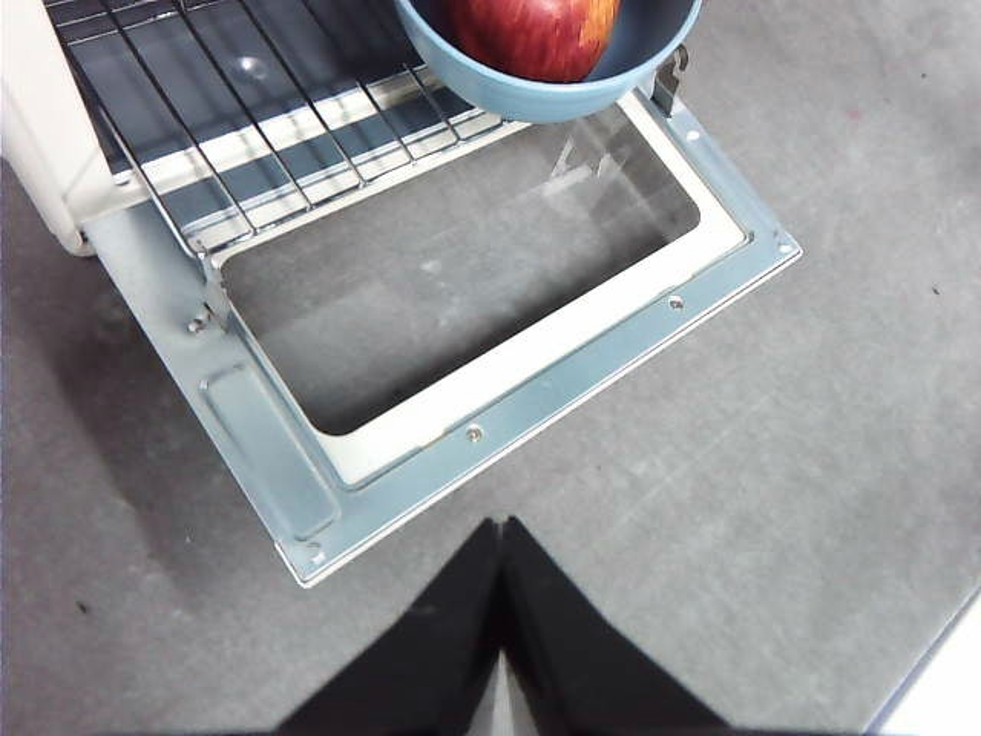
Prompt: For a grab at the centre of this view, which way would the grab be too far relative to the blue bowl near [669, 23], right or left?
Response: left

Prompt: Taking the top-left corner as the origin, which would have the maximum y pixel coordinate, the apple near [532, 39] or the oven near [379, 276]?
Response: the oven

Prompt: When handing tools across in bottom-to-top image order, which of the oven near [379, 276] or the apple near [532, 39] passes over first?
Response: the oven

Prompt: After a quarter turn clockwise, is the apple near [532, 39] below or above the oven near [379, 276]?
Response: below

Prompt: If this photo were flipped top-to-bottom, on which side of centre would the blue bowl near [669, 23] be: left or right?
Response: right

